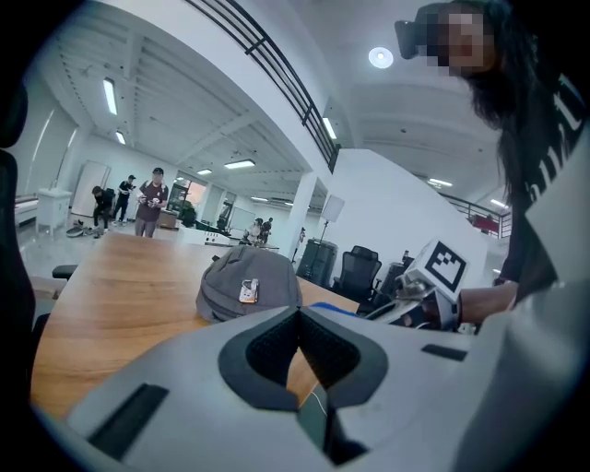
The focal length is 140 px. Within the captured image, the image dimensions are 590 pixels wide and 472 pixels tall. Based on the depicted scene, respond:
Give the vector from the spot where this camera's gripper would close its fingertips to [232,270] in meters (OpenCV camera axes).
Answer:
(-0.184, 0.040, 0.245)

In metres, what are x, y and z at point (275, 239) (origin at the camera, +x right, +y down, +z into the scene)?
(-0.803, 0.097, 5.036)

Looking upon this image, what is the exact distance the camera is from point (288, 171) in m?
3.586

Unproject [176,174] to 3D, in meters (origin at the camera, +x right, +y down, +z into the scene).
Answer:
(-4.794, -2.469, 4.227)

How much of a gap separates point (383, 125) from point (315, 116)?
3076 mm

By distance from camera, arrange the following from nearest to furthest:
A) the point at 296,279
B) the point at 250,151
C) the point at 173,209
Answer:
the point at 296,279 → the point at 250,151 → the point at 173,209

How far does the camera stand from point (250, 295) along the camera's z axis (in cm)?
31.8

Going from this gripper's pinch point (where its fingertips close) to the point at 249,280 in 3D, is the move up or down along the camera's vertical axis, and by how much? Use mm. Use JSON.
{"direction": "down", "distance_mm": 67}

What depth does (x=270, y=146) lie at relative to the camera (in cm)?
256.5

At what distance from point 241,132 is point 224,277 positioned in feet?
9.813

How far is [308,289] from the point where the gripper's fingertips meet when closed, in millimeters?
682

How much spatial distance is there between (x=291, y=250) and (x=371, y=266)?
59.89 inches

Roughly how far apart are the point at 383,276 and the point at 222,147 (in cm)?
483.4

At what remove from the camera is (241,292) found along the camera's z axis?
12.44 inches

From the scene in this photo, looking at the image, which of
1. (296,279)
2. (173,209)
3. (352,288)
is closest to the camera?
(296,279)

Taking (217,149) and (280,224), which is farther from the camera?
(280,224)

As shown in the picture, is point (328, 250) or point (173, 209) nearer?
point (328, 250)

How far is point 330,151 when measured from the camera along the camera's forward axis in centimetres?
350.8

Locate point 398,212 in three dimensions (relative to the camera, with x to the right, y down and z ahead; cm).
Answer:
(230.2, -54.8, 272.1)

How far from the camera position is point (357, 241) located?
301.7cm

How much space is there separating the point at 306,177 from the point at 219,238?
10.227ft

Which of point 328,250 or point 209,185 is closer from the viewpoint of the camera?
point 328,250

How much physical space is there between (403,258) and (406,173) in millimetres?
2134

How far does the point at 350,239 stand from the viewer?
308.4cm

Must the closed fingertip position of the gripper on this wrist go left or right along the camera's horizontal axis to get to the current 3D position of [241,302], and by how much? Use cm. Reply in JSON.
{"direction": "left", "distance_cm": 13.8}

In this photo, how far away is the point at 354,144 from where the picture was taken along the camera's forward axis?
4.313 metres

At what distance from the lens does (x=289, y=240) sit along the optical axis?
2.747m
